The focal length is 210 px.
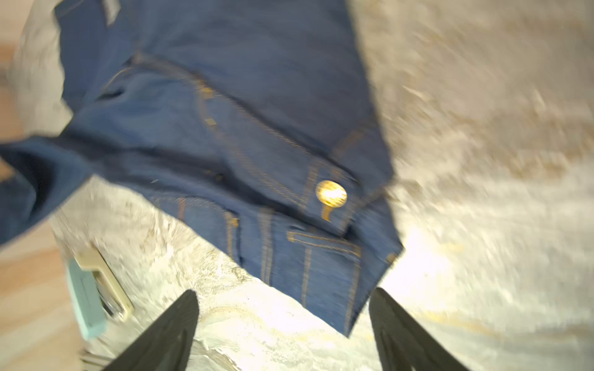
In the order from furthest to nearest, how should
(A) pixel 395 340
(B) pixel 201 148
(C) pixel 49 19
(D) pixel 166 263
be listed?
(C) pixel 49 19 → (D) pixel 166 263 → (B) pixel 201 148 → (A) pixel 395 340

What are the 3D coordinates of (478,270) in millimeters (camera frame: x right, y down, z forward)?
(142, 60, 153)

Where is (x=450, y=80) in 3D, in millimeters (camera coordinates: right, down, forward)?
(118, -69, 149)

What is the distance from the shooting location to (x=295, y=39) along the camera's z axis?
0.183m

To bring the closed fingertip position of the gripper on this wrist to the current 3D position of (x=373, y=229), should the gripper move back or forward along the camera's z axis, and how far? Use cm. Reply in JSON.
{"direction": "forward", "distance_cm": 8.1}

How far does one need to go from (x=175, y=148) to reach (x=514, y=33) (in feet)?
1.027

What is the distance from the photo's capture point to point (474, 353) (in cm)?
15.9

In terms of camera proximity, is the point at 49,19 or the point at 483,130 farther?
the point at 49,19

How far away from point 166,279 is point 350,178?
1.016 feet

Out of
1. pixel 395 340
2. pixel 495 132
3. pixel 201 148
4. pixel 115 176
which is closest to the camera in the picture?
pixel 395 340

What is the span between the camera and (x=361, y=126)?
172 mm

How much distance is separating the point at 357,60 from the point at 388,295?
0.161 metres

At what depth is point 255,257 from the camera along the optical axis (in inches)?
8.61

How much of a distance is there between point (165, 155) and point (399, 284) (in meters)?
0.285

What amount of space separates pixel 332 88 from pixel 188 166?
0.179 m

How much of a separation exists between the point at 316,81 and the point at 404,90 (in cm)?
7.0

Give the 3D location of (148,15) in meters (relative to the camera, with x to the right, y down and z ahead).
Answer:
(-0.166, -0.189, 0.250)

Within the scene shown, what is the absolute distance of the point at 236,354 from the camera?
0.271m

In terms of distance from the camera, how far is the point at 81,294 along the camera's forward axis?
345mm

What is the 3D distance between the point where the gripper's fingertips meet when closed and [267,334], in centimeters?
19.2

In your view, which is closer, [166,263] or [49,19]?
[166,263]

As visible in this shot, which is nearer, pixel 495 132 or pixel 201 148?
pixel 495 132

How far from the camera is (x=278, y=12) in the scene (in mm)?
188

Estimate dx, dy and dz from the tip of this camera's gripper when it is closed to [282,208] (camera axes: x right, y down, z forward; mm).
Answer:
(-4, -28, 104)

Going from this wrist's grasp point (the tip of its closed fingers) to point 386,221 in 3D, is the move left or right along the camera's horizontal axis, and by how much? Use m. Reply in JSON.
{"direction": "right", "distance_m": 0.083}

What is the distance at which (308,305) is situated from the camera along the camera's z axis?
199mm

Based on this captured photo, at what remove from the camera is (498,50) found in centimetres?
13.8
